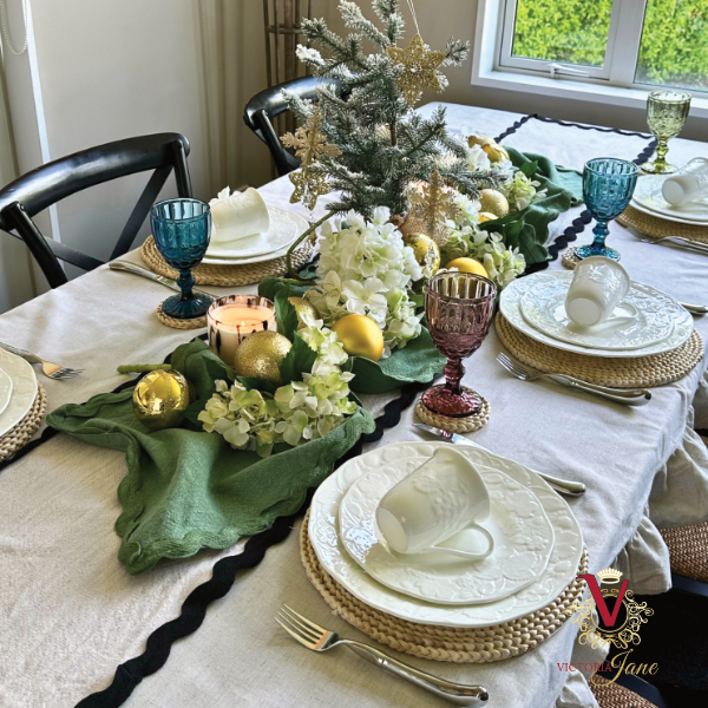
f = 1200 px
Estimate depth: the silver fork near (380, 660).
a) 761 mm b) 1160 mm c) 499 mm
b)
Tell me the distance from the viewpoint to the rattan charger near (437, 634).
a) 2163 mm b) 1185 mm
b)
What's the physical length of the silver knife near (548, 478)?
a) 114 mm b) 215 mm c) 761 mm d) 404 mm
b)
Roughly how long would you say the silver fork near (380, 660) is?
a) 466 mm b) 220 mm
b)
